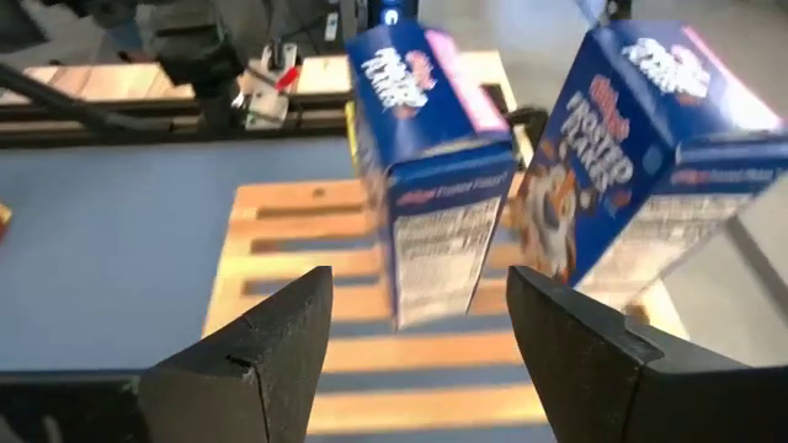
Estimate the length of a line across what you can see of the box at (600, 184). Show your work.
True size ≈ 11.5 cm
Endpoints: (527, 257), (722, 65)
Apparent size = √((722 − 527)² + (257 − 65)²) = 274 px
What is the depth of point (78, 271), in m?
0.423
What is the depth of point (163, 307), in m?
0.400
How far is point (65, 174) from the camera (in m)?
0.504
